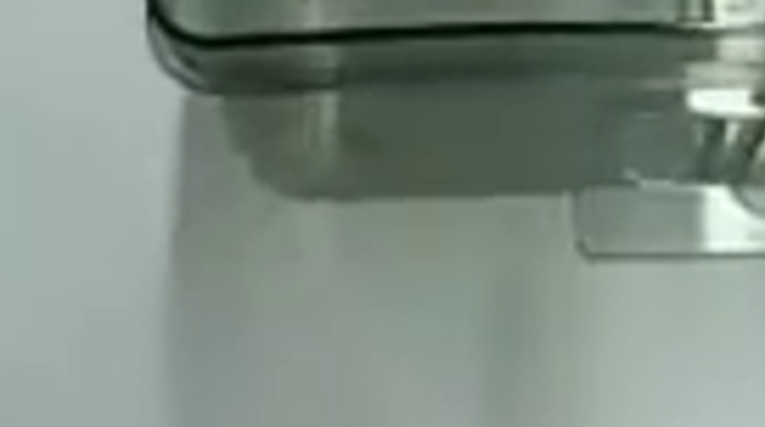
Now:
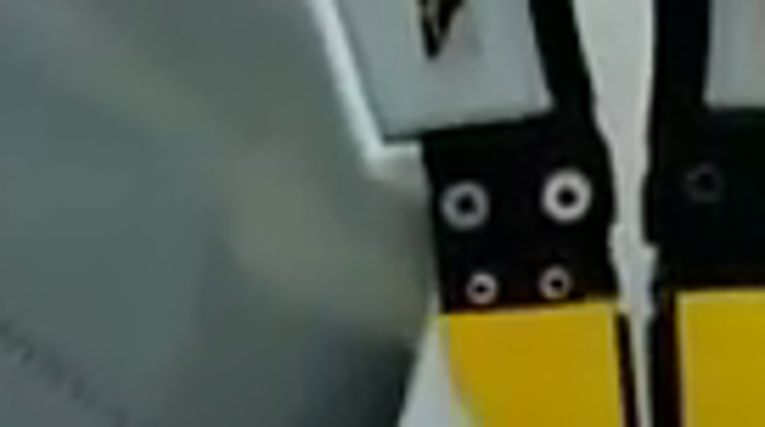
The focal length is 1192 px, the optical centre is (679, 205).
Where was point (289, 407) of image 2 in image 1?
out of view
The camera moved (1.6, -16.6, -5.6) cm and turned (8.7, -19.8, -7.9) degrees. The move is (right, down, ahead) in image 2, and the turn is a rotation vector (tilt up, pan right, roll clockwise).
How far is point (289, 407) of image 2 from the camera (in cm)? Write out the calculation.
Match in image 1: out of view, so can't triangulate
Depth by eye ≈ 31.0 cm
